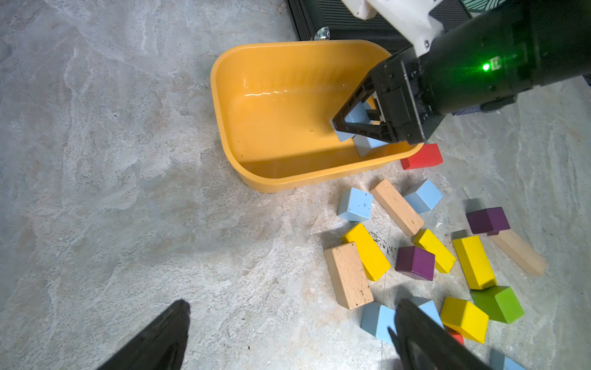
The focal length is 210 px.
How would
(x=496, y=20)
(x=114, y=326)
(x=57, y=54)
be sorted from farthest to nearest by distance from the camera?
(x=57, y=54) → (x=114, y=326) → (x=496, y=20)

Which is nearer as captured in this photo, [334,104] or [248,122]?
[248,122]

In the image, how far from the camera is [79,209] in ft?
0.717

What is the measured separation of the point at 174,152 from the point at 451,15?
470 millimetres

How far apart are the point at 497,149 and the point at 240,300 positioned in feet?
1.539

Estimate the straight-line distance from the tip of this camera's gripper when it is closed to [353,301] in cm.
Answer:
14.6

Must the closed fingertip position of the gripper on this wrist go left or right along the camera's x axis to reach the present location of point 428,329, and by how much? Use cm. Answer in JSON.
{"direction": "right", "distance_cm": 4.9}

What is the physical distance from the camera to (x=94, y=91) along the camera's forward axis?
260 mm

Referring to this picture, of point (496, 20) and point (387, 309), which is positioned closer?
point (496, 20)

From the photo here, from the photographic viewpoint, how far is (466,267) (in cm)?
27.3

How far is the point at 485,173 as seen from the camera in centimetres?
33.8

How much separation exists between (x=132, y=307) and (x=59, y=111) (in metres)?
0.232

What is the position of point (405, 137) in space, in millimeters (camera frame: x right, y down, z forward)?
(96, -39, 175)

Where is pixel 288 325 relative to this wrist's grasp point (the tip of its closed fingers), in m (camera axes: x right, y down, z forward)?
(-0.004, 0.087, 0.127)

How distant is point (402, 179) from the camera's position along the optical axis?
30.5 centimetres

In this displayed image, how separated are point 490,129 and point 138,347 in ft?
1.734

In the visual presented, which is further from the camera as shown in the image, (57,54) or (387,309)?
(57,54)

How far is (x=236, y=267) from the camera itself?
0.755 ft

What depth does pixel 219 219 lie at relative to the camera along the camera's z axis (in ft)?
0.792

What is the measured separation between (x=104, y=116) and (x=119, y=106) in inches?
0.78

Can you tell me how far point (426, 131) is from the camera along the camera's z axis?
0.563ft

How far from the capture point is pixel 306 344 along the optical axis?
0.220 meters

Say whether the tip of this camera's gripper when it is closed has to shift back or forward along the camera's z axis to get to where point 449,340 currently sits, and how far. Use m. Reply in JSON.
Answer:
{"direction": "back", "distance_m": 0.027}

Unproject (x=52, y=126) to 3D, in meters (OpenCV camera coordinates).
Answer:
(-0.276, -0.067, 0.238)

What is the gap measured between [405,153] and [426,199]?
0.074 m

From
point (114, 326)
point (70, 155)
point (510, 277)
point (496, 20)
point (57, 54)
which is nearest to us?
point (496, 20)

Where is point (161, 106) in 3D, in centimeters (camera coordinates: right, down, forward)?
(-17.0, -10.0, 27.0)
